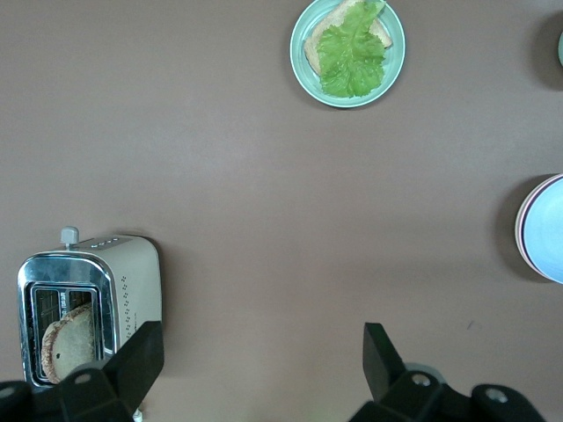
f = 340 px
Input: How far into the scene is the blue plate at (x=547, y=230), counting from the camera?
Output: 59.0 cm.
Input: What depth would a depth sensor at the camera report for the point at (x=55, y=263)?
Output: 51.1 cm.
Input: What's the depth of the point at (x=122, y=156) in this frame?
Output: 64.6 cm.
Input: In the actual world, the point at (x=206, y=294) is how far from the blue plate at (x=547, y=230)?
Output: 62.9 cm.
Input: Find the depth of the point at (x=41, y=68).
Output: 63.9 cm.
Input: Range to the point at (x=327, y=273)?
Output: 64.4 cm.
